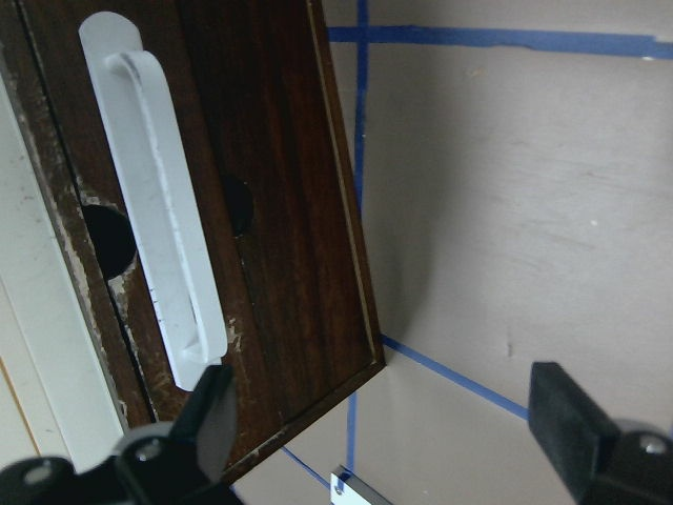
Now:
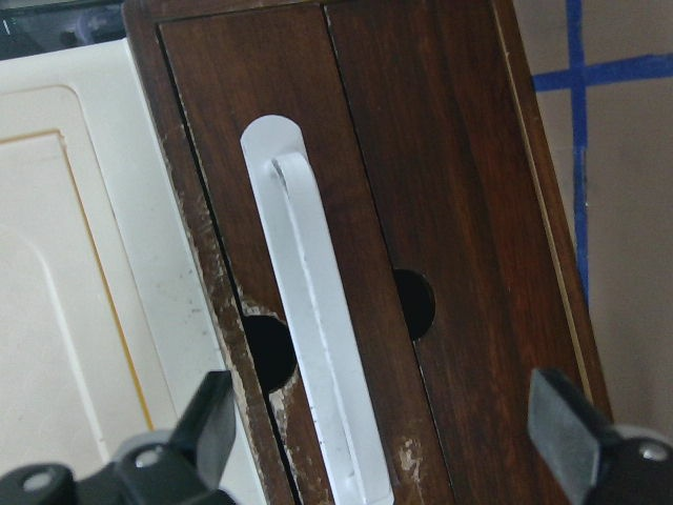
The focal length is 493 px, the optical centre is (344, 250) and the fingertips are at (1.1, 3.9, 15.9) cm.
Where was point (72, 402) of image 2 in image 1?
out of view
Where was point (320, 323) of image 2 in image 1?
[171, 206]
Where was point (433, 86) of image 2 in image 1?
[253, 18]
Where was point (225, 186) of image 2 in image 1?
[62, 75]
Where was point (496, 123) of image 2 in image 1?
[301, 61]
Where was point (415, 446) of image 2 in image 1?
[238, 323]
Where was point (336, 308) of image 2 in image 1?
[185, 194]
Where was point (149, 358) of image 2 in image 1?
out of view
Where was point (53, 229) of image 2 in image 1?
out of view
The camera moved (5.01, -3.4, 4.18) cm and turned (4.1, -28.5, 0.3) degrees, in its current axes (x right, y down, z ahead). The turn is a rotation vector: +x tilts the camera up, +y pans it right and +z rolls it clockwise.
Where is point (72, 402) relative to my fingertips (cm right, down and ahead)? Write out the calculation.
In image 1: out of view, so can't triangulate
Depth ≈ 21.7 cm
Right of the camera = (x - centre x) × depth / focal length = (72 - 344) × 21.7 / 493 = -12.0 cm
Down from the camera = (y - centre y) × depth / focal length = (402 - 250) × 21.7 / 493 = 6.7 cm
Offset = (right, down, depth) - fingertips = (-12.0, 6.7, 21.7) - (1.1, 3.9, 15.9) = (-13.1, 2.8, 5.8) cm
Would the fingertips close on that exact spot? no
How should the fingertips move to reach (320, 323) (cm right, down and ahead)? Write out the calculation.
In image 1: (171, 206)
Lens distortion: small
With the camera's turn undone = (171, 206) rotated by (-4.1, 28.5, -0.3) degrees = (424, 244)
Parallax in x = 424 - 320 = 104 px
Pixels from centre = 424 - 344 = 80 px
Depth = (focal length × move right - pixels from centre × move ahead) / parallax = (493 × 5.01 - 80 × 4.18) / 104 = (2469.93 - 334.4) / 104 = 2135.53 / 104 = 20.5 cm
Right of the camera = (x - centre x) × depth / focal length = (320 - 344) × 20.5 / 493 = -1.0 cm
Down from the camera = (y - centre y) × depth / focal length = (323 - 250) × 20.5 / 493 = 3.0 cm
Offset = (right, down, depth) - fingertips = (-1.0, 3.0, 20.5) - (1.1, 3.9, 15.9) = (-2.1, -0.9, 4.6) cm
Would the fingertips close on that exact spot? no
